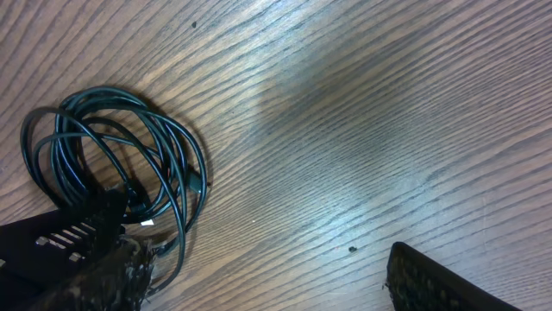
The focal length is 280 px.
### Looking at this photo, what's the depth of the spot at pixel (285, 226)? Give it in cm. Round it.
I'd estimate 24 cm.

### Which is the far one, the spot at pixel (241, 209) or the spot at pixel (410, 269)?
That's the spot at pixel (241, 209).

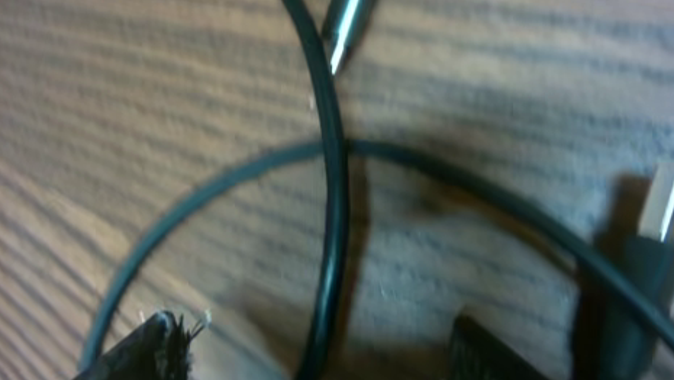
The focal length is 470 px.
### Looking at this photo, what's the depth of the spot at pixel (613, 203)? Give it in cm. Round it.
I'd estimate 10 cm.

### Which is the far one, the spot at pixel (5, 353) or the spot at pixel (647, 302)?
That's the spot at pixel (5, 353).

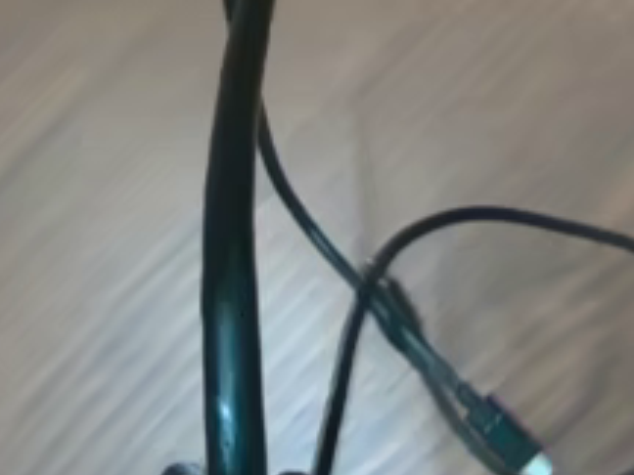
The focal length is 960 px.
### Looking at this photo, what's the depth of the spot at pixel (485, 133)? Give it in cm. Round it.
I'd estimate 41 cm.

